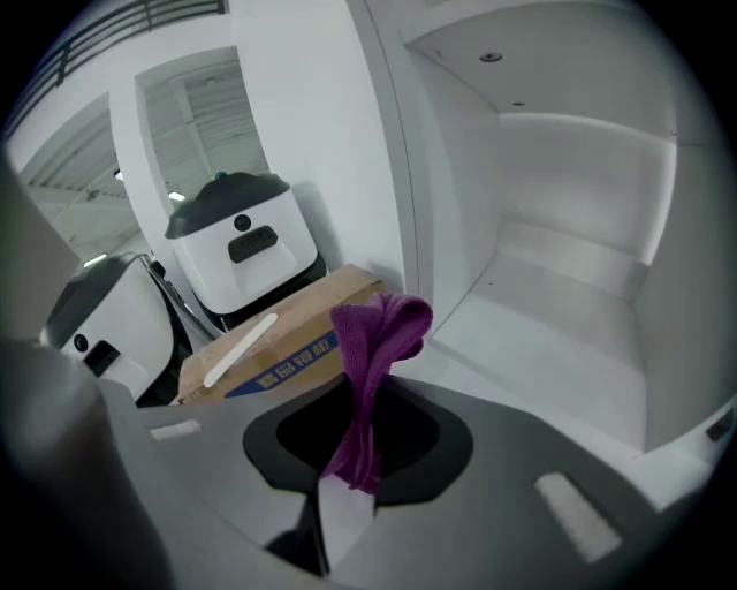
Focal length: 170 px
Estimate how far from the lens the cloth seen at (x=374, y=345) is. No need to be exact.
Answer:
10cm
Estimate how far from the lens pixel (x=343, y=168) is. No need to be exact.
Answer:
48cm
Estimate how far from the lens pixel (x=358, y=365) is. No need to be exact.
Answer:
9cm
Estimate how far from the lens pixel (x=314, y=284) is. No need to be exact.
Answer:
51cm
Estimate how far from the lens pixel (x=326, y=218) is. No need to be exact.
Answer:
73cm
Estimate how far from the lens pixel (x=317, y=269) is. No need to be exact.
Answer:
71cm
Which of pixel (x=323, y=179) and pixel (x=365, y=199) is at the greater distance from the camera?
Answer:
pixel (x=323, y=179)
